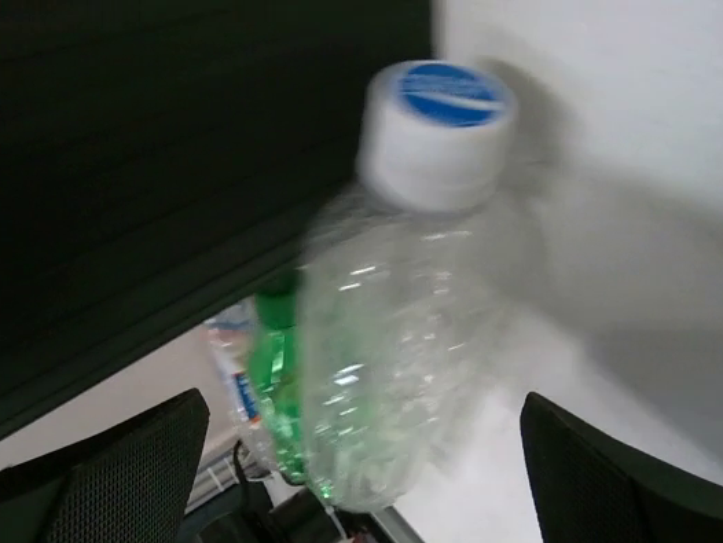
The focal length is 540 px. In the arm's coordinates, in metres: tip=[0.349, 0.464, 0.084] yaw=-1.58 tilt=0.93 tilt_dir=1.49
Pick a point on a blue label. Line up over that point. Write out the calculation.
Blue label: pixel (451, 95)
Spot straight below the gripper: (528, 303)
Gap right in the image ≈ -0.016 m
Gap up in the image ≈ 0.068 m
Image right, in the arm's axes = (cos(yaw), sin(yaw)) = (cos(-1.58), sin(-1.58)) = (-0.009, -1.000)
Image up, in the arm's axes = (-sin(yaw), cos(yaw)) = (1.000, -0.009)
Move = gap right · image right + gap up · image up = -0.016 · (-0.009, -1.000) + 0.068 · (1.000, -0.009) = (0.068, 0.015) m
Target = tip + move = (0.349, 0.464) + (0.068, 0.015) = (0.417, 0.479) m
Length of the move = √(0.068² + 0.015²) = 0.070 m
Lined up before moving (within 0.02 m)? 0.070 ≥ 0.02, so no
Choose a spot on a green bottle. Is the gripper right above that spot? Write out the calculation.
Green bottle: pixel (274, 347)
Spot straight below the gripper: (528, 303)
Gap right in the image ≈ -0.117 m
Gap up in the image ≈ -0.097 m
Image right, in the arm's axes = (cos(yaw), sin(yaw)) = (cos(-1.58), sin(-1.58)) = (-0.009, -1.000)
Image up, in the arm's axes = (-sin(yaw), cos(yaw)) = (1.000, -0.009)
Move = gap right · image right + gap up · image up = -0.117 · (-0.009, -1.000) + (-0.097) · (1.000, -0.009) = (-0.096, 0.118) m
Target = tip + move = (0.349, 0.464) + (-0.096, 0.118) = (0.253, 0.582) m
Length of the move = √((-0.096)² + 0.118²) = 0.152 m
Lined up (within 0.02 m)? 0.152 ≥ 0.02, so no
